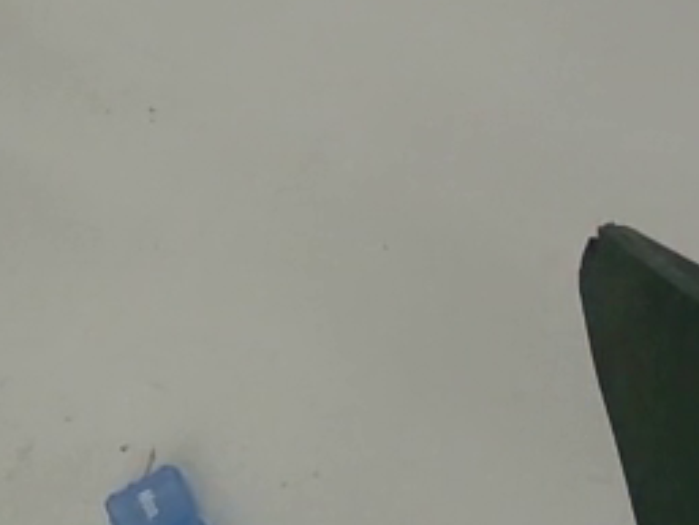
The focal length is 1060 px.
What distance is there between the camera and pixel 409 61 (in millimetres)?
661

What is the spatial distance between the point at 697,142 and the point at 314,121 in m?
0.227

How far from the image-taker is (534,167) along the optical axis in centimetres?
62.7

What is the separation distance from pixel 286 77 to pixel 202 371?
0.195 meters

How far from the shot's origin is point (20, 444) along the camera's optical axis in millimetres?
566

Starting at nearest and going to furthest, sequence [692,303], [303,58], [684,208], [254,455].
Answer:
[692,303] → [254,455] → [684,208] → [303,58]

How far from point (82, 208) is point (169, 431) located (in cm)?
14.7

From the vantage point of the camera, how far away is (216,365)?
58.3 centimetres

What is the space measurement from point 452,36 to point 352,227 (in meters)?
0.148

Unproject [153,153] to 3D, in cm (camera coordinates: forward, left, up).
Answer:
(63.8, 12.0, 6.7)

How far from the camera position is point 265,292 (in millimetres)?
600

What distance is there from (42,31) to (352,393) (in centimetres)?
31.8

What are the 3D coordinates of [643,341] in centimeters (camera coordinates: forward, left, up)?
(13.0, -3.4, -0.9)

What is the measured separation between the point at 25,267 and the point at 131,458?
0.131 metres

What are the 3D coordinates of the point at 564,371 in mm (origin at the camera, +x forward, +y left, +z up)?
(578, -112, -55)

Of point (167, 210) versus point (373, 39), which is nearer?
point (167, 210)

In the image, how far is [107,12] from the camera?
684 mm

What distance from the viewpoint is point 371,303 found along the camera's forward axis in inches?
23.43

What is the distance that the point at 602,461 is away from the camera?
1.832 feet

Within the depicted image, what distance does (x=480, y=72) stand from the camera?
2.155 feet

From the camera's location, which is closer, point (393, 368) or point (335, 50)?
point (393, 368)

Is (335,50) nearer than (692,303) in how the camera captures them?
No

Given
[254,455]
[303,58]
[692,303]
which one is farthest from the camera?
[303,58]
